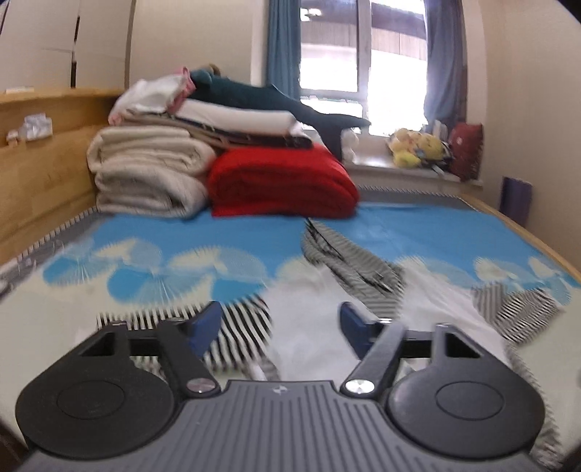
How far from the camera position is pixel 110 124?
918mm

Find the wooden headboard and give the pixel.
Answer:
(40,167)

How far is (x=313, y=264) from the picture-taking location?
70.1 centimetres

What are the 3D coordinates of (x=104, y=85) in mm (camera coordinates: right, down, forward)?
(-1023, -885, 1056)

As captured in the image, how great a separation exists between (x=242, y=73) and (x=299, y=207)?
866mm

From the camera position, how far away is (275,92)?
1.041 meters

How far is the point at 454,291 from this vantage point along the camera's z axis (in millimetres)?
571

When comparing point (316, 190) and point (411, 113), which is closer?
point (316, 190)

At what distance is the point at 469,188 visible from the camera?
1344mm

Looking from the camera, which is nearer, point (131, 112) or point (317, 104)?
point (131, 112)

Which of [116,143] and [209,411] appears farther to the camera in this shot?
[116,143]

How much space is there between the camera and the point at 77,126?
2.823 feet

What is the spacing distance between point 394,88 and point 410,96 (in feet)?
0.516

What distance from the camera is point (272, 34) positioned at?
5.166 ft

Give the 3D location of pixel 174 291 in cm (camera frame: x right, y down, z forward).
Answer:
(-25.7, 11.0, 57.0)

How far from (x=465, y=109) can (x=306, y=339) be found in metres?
1.970

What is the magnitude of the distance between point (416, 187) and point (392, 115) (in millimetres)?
1000

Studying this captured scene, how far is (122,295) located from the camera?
53.7 cm
